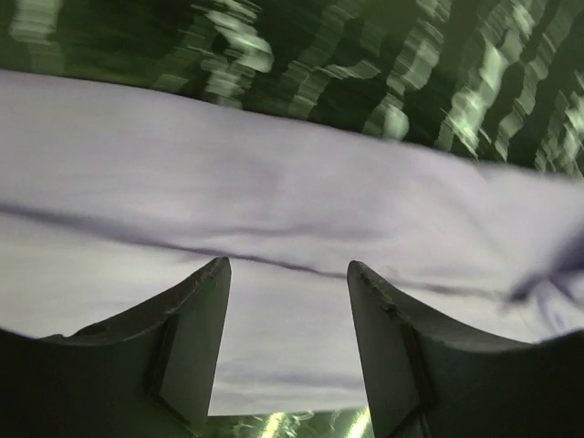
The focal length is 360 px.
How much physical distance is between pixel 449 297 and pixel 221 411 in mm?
206

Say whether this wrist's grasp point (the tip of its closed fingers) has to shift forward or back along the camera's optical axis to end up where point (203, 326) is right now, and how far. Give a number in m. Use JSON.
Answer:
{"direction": "back", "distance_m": 0.041}

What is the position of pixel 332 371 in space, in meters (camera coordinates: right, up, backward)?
(0.032, -0.123, -0.292)

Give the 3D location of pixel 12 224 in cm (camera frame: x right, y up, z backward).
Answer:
(-15.3, -0.1, -19.2)

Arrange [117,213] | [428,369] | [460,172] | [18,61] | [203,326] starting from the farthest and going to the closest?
[460,172], [117,213], [18,61], [203,326], [428,369]

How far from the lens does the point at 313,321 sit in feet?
0.871

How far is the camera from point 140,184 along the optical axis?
19.9cm

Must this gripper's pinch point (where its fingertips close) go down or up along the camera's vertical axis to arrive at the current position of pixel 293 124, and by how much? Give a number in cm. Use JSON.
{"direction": "up", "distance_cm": 7.8}

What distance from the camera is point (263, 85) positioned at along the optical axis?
201 millimetres

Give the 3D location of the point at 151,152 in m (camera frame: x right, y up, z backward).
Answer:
(-0.078, 0.038, -0.194)

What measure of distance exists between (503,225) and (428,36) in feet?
0.514

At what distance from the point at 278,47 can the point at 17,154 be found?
14.6 cm

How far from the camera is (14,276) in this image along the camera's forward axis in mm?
201

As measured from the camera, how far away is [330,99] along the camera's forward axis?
0.213 meters

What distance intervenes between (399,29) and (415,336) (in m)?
0.199

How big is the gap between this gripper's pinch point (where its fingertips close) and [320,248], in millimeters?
99

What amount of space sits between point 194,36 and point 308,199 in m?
0.113

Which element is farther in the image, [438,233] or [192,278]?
[438,233]

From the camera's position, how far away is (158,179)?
0.201 metres

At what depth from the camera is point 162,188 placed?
20.3 cm

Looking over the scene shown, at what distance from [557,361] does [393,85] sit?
21.3cm

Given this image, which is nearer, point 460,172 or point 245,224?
point 245,224

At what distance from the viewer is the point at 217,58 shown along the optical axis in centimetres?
19.0

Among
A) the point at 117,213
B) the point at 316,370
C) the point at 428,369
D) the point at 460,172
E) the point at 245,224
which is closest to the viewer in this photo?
the point at 428,369

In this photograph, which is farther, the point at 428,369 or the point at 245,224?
the point at 245,224

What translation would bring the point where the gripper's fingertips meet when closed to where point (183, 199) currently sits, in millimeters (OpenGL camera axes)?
(-63, 33, -61)

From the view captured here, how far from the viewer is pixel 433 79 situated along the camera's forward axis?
226 millimetres
